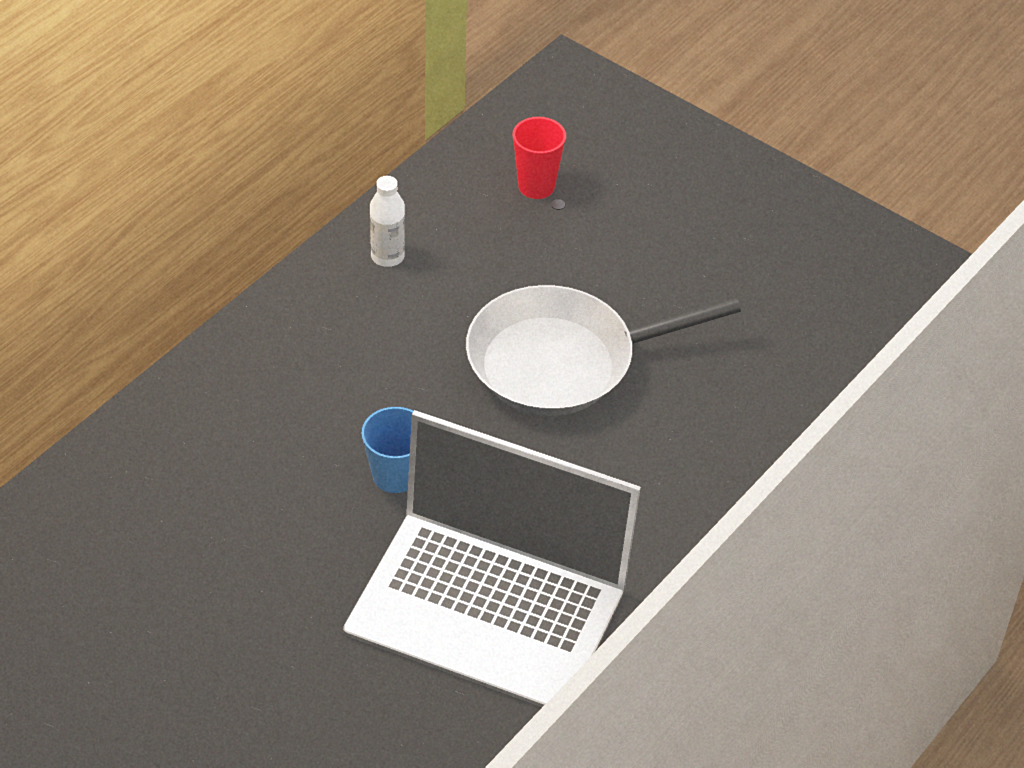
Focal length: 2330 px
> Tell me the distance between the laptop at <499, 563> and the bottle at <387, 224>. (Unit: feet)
2.0
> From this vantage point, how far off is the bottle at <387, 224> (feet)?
11.3
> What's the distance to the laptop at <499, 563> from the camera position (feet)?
10.3
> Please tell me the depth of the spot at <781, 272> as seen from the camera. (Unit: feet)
11.6
